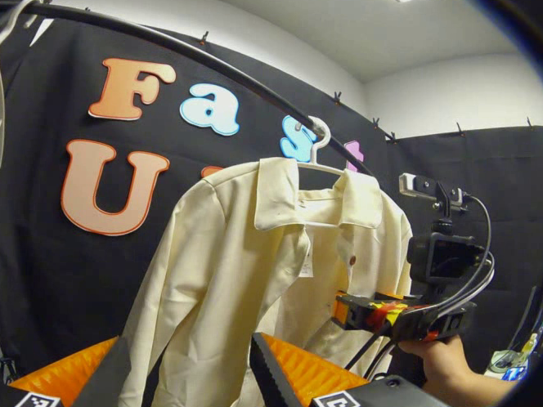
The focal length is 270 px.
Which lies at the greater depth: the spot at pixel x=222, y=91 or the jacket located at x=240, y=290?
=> the spot at pixel x=222, y=91
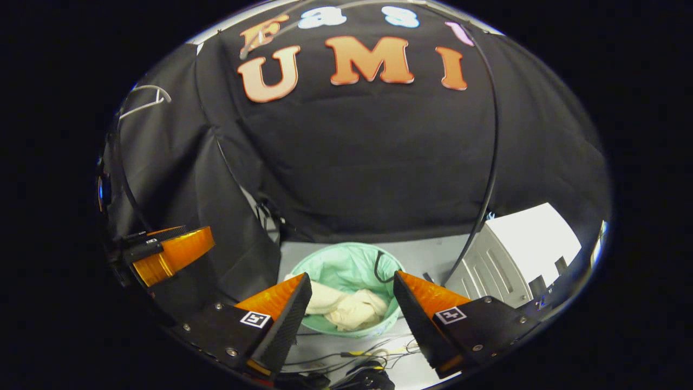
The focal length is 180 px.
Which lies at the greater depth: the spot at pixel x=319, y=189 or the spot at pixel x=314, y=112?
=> the spot at pixel x=319, y=189
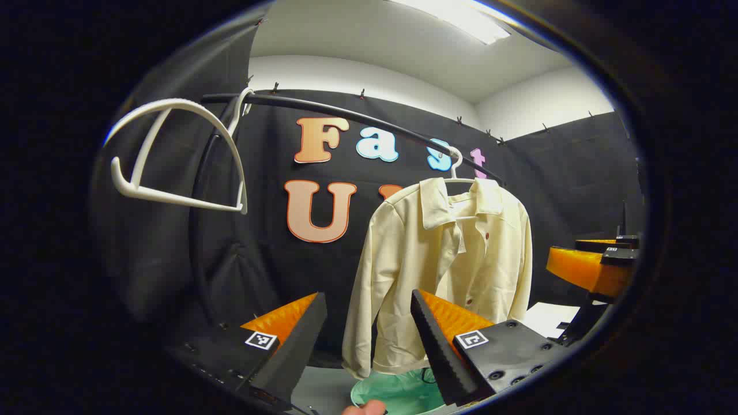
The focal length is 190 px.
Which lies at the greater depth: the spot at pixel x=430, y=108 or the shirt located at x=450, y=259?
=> the spot at pixel x=430, y=108
